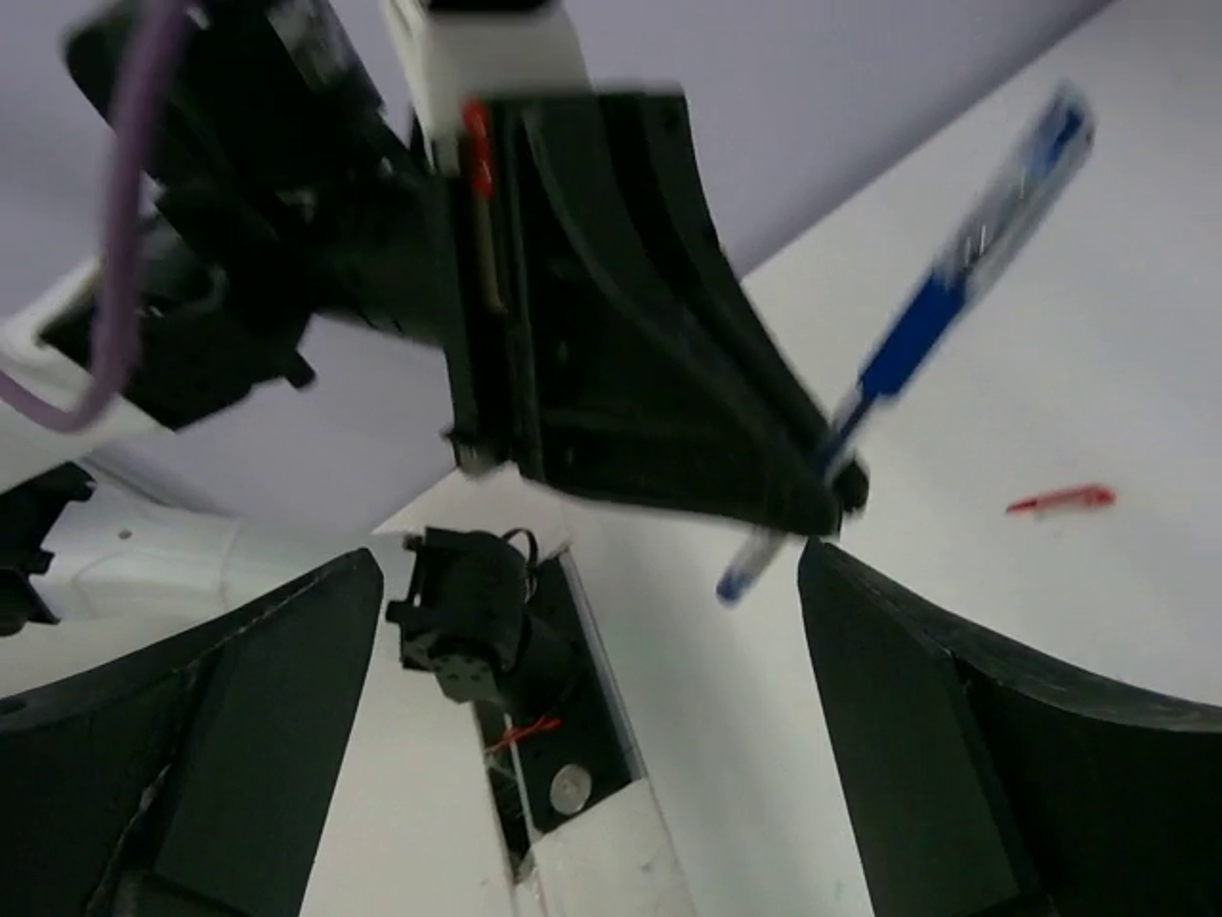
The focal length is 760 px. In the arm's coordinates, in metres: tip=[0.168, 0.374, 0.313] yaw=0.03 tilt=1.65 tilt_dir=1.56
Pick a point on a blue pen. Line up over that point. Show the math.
Blue pen: pixel (1051, 153)
Going straight down, the gripper lands at: (970, 911)
Error right in the picture ≈ 0.103 m
Error up in the picture ≈ 0.033 m
Picture right, in the arm's axes = (cos(yaw), sin(yaw)) = (cos(0.03), sin(0.03)) = (1.000, 0.030)
Picture up, in the arm's axes = (-sin(yaw), cos(yaw)) = (-0.030, 1.000)
Move = error right · picture right + error up · picture up = 0.103 · (1.000, 0.030) + 0.033 · (-0.030, 1.000) = (0.102, 0.036) m
Goal = tip + move = (0.168, 0.374) + (0.102, 0.036) = (0.270, 0.410) m
Distance to move = √(0.102² + 0.036²) = 0.108 m
Lined up to begin with (within 0.02 m)? 0.108 ≥ 0.02, so no
